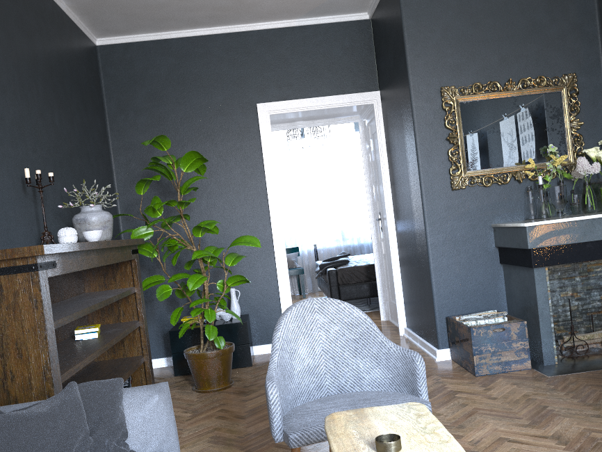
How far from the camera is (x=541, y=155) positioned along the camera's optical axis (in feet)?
15.2

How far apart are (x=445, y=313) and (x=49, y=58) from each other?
10.9ft

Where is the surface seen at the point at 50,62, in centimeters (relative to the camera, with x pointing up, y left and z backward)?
(111, 171, -426)

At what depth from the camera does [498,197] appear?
4.63 m

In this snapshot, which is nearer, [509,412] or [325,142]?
[509,412]

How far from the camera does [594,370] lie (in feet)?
12.6

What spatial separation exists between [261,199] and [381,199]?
4.54ft

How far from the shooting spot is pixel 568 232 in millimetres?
4040

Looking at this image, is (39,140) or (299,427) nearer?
(299,427)

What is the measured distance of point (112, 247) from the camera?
11.8 ft

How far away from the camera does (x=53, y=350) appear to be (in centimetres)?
248

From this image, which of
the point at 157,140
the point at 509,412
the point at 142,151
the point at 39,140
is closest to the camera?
the point at 509,412

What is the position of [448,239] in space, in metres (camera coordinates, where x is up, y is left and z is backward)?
(-0.10, -1.10, -4.61)

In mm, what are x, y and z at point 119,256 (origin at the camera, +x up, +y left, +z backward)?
(-188, 1096, -3744)

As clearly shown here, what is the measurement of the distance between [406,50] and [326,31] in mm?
1333

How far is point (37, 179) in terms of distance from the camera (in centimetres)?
337

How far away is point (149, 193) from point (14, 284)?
3.25m

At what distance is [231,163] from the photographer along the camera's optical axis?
5.67 m

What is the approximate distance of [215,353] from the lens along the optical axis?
14.5 feet

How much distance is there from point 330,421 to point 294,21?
15.1 ft

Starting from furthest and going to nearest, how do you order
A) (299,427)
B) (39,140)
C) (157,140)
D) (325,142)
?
1. (325,142)
2. (157,140)
3. (39,140)
4. (299,427)

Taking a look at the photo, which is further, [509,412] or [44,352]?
[509,412]

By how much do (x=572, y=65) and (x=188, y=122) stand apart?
3241 mm
